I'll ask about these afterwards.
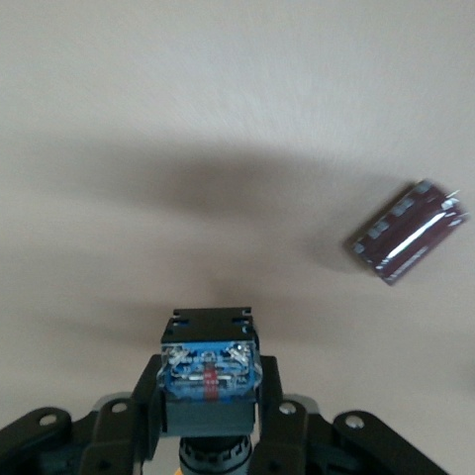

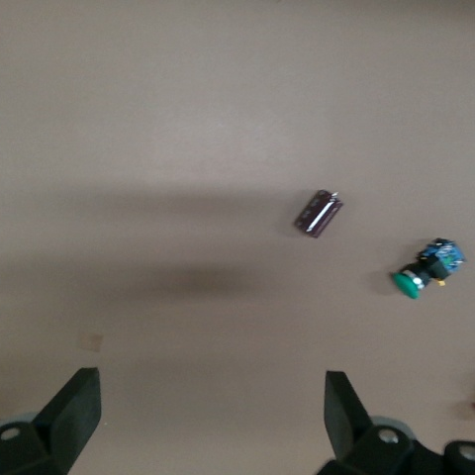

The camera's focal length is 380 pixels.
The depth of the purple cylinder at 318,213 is 433 millimeters.
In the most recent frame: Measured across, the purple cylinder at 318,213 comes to 33 millimeters.
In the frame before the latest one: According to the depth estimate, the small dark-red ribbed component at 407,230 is 189 millimeters from the camera.
